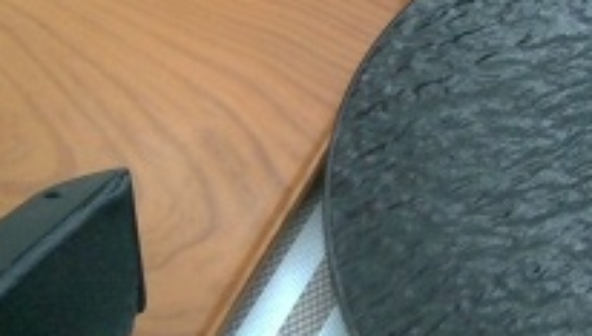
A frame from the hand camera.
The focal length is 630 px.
<question>how far away is the surface at (84, 251) from the camera in this shot</question>
<answer>8.0 cm</answer>
<question>is the surface at (446, 78) further away than 46 cm from cam
Write 1 for yes and 0 for no.</question>
<answer>0</answer>
<question>How far back is the surface at (102, 116) relative to the surface at (538, 136), as seen by the camera?</question>
<answer>5.1 cm</answer>
<question>Can you measure the surface at (538, 136) to the surface at (84, 251)?</question>
<answer>15.1 cm</answer>
<question>Is distance camera to the surface at (127, 99) smaller than 50 cm? Write 1 for yes and 0 for no.</question>
<answer>1</answer>
<question>What's the depth of the surface at (303, 107) in this frame?</question>
<answer>22.5 cm</answer>
